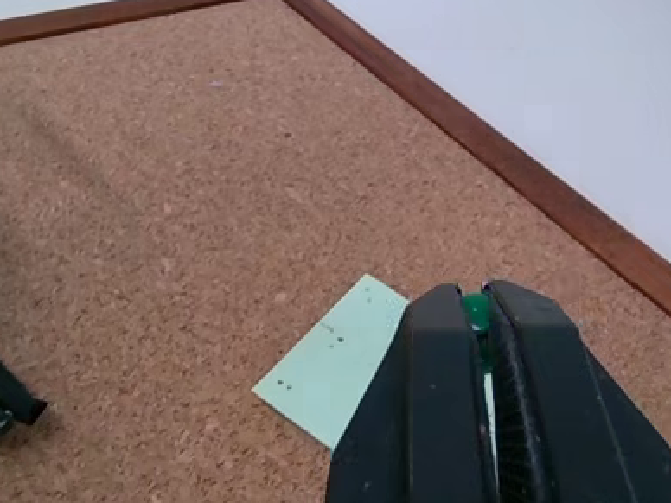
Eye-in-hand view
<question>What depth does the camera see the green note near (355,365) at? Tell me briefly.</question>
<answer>Somewhere near 18.1 centimetres.</answer>
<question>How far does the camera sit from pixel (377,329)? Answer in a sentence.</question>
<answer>It's roughly 19.0 centimetres from the lens.</answer>
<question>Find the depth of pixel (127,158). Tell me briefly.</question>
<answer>About 24.0 centimetres from the camera.</answer>
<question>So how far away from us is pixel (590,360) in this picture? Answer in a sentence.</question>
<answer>Its depth is about 7.4 centimetres.</answer>
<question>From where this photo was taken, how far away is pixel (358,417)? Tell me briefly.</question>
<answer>Close to 7.1 centimetres.</answer>
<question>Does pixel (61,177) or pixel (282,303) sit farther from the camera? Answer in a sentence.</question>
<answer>Pixel (61,177) is the farther one.</answer>
